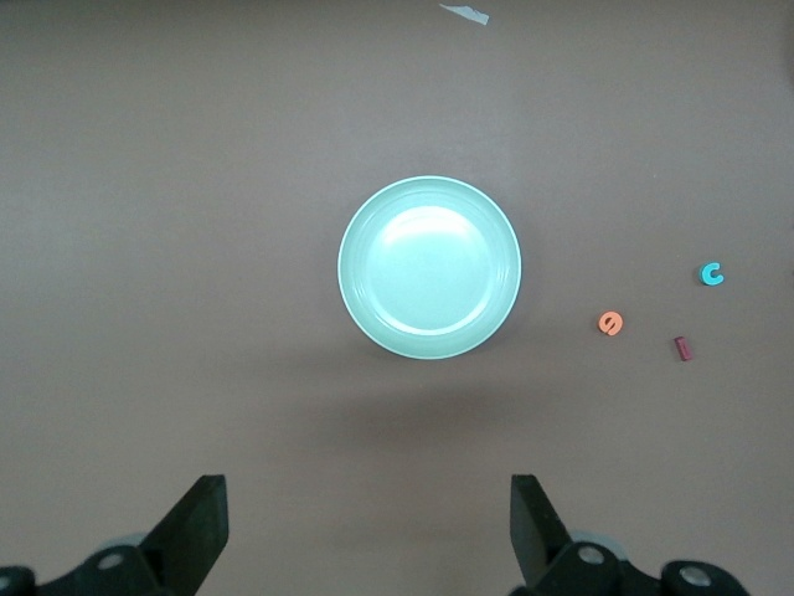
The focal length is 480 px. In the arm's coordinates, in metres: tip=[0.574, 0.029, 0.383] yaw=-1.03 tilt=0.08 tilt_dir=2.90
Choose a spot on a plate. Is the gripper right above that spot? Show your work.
Plate: pixel (428, 272)
Going straight down, the gripper lands at: (411, 309)
Error right in the image ≈ 0.019 m
Error up in the image ≈ 0.041 m
Image right, in the arm's axes = (cos(yaw), sin(yaw)) = (cos(-1.03), sin(-1.03)) = (0.515, -0.857)
Image up, in the arm's axes = (-sin(yaw), cos(yaw)) = (0.857, 0.515)
Move = error right × image right + error up × image up = 0.019 × (0.515, -0.857) + 0.041 × (0.857, 0.515) = (0.045, 0.005) m
Target = tip + move = (0.574, 0.029) + (0.045, 0.005) = (0.619, 0.034) m
Distance to move = √(0.045² + 0.005²) = 0.045 m
Lined up (within 0.02 m)? 0.045 ≥ 0.02, so no
